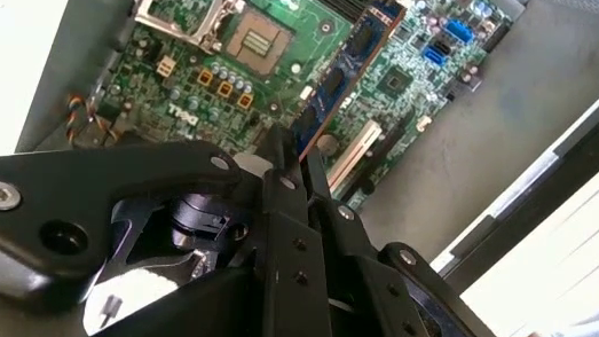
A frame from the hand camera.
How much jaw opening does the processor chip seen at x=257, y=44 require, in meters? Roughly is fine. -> ~0.04 m.
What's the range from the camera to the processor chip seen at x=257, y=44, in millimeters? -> ~350 mm.
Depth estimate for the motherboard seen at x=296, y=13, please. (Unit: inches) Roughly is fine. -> ~13 in.
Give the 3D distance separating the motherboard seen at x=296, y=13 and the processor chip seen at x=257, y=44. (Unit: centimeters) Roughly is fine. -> ~4 cm.
